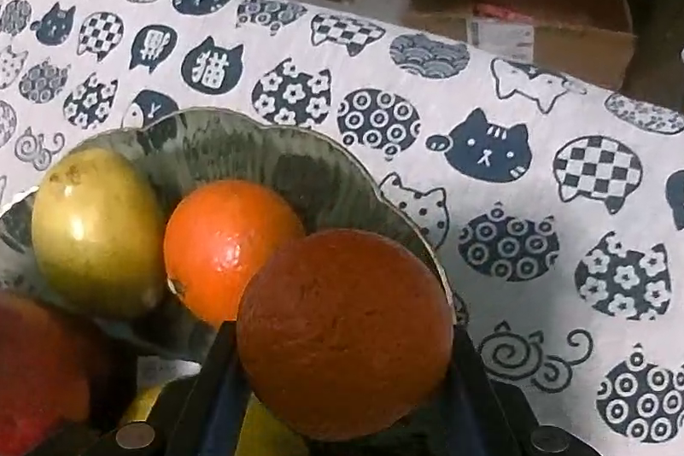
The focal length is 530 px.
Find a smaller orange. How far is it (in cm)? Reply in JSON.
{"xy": [224, 230], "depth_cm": 18.6}
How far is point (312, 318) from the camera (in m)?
0.10
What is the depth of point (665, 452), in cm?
15.9
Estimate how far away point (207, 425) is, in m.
0.08
